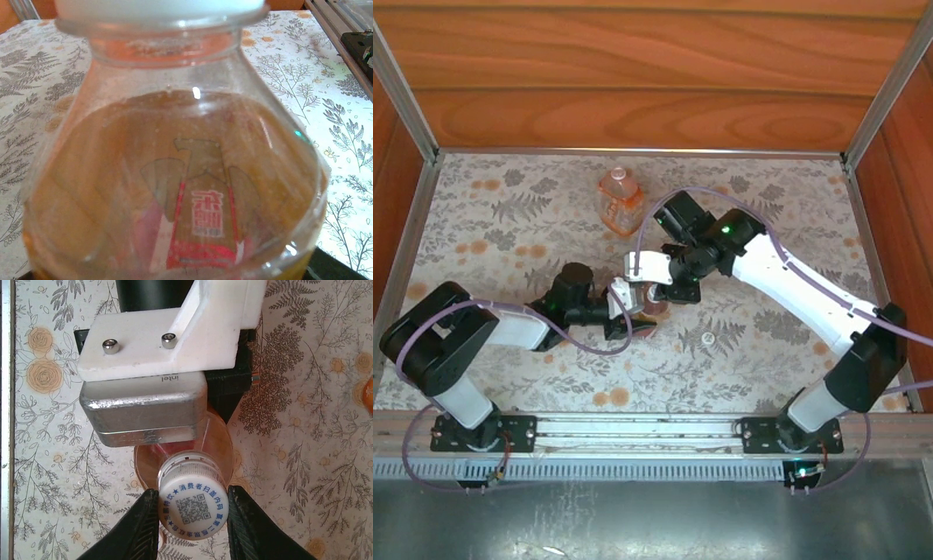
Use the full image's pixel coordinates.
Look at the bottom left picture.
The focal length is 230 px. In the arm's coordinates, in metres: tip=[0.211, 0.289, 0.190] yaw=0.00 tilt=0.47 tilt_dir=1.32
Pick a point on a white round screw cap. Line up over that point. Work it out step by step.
White round screw cap: at (192, 506)
Going straight down, the gripper lands at: (192, 498)
Error right in the picture ≈ -0.001 m
Error up in the picture ≈ -0.002 m
Picture right, in the arm's axes = (cos(yaw), sin(yaw)) = (cos(0.00), sin(0.00)) = (1.000, 0.000)
Picture up, in the arm's axes = (-sin(yaw), cos(yaw)) = (0.000, 1.000)
Move = error right * picture right + error up * picture up = -0.001 * (1.000, 0.000) + (-0.002) * (0.000, 1.000) = (-0.001, -0.002) m
Target = tip + move = (0.211, 0.289) + (-0.001, -0.002) = (0.210, 0.287) m
Distance to move = sqrt((-0.001)^2 + (-0.002)^2) = 0.002 m
Lined up to begin with (within 0.02 m)? 0.002 < 0.02, so yes
